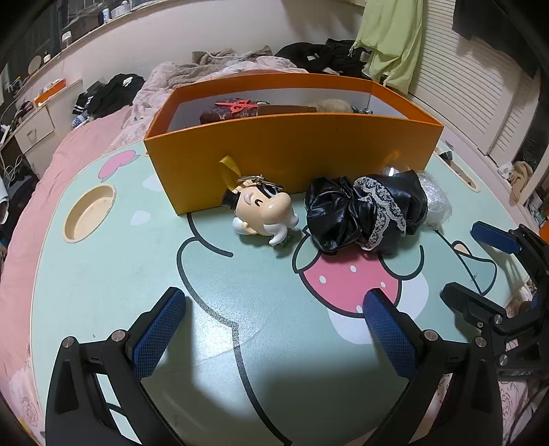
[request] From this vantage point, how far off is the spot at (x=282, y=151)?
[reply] About 12.1 cm.
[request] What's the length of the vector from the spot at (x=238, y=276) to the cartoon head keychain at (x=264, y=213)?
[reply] About 4.0 cm.
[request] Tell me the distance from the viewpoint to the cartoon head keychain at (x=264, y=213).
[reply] About 11.1 cm.
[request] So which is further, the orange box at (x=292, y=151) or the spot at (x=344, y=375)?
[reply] The orange box at (x=292, y=151).
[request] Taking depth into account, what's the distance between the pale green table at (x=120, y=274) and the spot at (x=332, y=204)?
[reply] About 14.6 cm.
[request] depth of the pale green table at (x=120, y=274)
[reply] About 11.6 cm.
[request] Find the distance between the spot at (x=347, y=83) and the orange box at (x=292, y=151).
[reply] About 16.3 cm.
